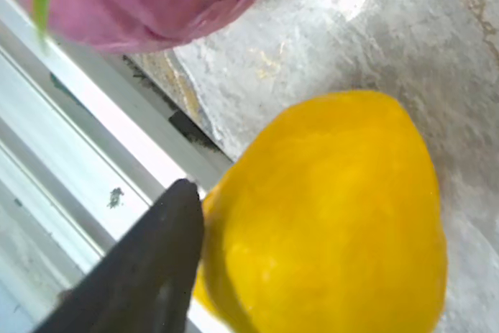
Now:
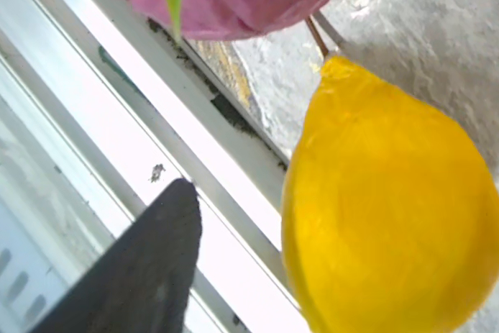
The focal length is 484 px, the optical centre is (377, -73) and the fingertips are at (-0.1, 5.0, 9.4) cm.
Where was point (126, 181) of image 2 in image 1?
[86, 208]
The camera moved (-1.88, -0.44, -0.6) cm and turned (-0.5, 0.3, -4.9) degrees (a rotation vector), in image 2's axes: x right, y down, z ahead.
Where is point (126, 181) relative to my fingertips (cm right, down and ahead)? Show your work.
Same point in image 1: (86, 208)
Lens distortion: small
With the camera's turn undone = (86, 208) rotated by (0.5, -0.3, 4.9) degrees = (61, 177)
Shift in x = 61 - 126 = -65 px
Pixels from centre = 61 - 377 = -316 px
Depth = (focal length * move right - pixels from centre * move ahead) / shift = (484 * (-1.88) - (-316) * (-0.6)) / (-65) = (-909.92 - 189.6) / (-65) = -1099.52 / (-65) = 16.9 cm
Right of the camera: about -8.7 cm
Down from the camera: about 8.3 cm
From the fingertips = (right, down, depth) - fingertips = (-8.7, 8.3, 16.9) - (-0.1, 5.0, 9.4) = (-8.6, 3.3, 7.5) cm
Is that point where the fingertips would close? no
